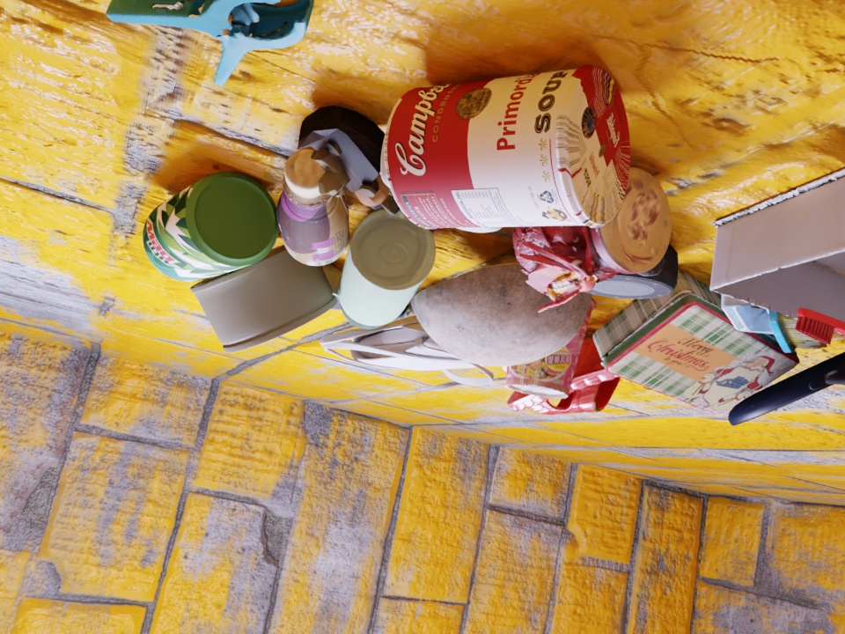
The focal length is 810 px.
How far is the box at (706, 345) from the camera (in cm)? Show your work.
Edges: (592, 336), (798, 360)
True size ≈ 20.6 cm
Size in the image = √((798 - 592)² + (360 - 336)²) = 207 px
Distance from the camera = focal length × true size / size in the image = 810 × 20.6 / 207 = 80.6 cm
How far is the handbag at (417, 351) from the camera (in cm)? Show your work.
Edges: (320, 339), (493, 375)
True size ≈ 22.1 cm
Size in the image = √((493 - 320)² + (375 - 339)²) = 177 px
Distance from the camera = focal length × true size / size in the image = 810 × 22.1 / 177 = 101.1 cm
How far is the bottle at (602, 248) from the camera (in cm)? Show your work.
Edges: (520, 266), (668, 205)
True size ≈ 11.2 cm
Size in the image = √((668 - 520)² + (266 - 205)²) = 160 px
Distance from the camera = focal length × true size / size in the image = 810 × 11.2 / 160 = 56.7 cm
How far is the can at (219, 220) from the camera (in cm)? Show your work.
Edges: (143, 231), (278, 231)
True size ≈ 12.5 cm
Size in the image = 278 - 143 = 135 px
Distance from the camera = focal length × true size / size in the image = 810 × 12.5 / 135 = 75.0 cm
